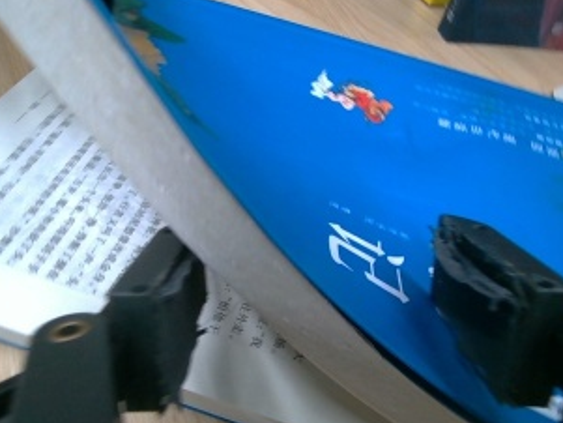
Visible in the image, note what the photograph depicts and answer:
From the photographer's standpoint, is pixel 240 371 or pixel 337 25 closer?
pixel 240 371

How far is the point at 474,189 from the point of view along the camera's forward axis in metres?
0.16

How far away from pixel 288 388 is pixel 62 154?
0.12m

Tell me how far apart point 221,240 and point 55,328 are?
1.24 inches

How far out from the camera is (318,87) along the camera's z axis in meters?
0.18

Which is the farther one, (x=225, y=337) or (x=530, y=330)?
(x=225, y=337)

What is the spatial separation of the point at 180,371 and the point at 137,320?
16 millimetres

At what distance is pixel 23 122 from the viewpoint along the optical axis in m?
0.17

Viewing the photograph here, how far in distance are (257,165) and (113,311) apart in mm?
90

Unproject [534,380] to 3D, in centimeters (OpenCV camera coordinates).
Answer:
(4.4, 3.0, 7.0)

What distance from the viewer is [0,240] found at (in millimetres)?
137

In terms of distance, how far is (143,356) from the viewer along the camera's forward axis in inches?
2.60

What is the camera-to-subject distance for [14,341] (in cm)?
12.6

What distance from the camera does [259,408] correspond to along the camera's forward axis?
0.12 m

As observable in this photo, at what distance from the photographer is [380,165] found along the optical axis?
16.0 cm

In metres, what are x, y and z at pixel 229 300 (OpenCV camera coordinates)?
(-0.017, 0.030, 0.135)

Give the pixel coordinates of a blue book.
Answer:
[199,206]

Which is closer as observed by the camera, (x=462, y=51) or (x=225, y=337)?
(x=225, y=337)
